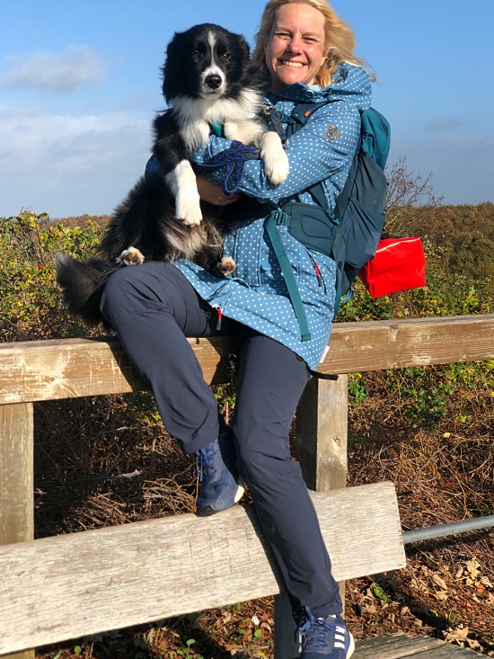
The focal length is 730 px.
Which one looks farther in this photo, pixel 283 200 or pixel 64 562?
pixel 283 200

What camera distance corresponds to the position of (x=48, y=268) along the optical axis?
12.8 ft

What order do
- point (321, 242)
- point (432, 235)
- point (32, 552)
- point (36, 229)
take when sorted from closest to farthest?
point (32, 552), point (321, 242), point (36, 229), point (432, 235)

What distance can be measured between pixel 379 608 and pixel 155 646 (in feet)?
3.55

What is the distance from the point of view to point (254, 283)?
7.32ft

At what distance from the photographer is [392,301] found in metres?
4.44

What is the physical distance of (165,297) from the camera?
210 centimetres

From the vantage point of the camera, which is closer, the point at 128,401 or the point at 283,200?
the point at 283,200

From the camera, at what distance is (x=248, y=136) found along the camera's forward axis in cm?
273

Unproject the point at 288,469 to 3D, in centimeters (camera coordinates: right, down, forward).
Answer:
(11, 38, 199)

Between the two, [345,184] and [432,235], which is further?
[432,235]

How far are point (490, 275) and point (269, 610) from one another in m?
7.36

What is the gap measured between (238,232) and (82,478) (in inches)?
69.1

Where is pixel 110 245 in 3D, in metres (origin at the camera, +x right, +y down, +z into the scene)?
(-0.52, -0.32, 2.74)

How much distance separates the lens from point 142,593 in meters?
1.91

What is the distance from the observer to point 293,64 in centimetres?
259

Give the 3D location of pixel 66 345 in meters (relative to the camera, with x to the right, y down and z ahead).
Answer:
(-0.47, 0.04, 1.91)

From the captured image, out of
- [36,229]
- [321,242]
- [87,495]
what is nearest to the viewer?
[321,242]

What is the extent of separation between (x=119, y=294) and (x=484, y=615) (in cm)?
261

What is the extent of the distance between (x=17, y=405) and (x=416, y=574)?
2651 millimetres

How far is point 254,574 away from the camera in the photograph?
2.04 m

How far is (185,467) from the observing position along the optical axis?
12.1 feet

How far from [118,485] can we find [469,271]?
295 inches
